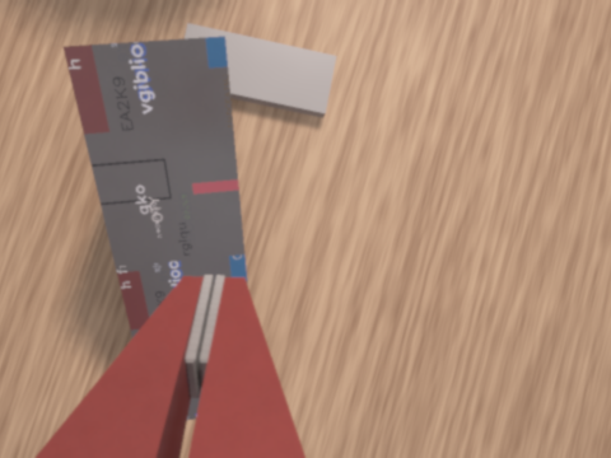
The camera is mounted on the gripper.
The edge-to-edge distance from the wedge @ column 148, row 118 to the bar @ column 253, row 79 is 0.013 meters.
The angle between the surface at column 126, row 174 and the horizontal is 35 degrees.
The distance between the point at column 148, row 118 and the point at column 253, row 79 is 0.094 meters.
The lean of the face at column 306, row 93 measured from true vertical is 90 degrees.
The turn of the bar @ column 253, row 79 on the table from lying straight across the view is 11 degrees.
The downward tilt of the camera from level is 82 degrees.
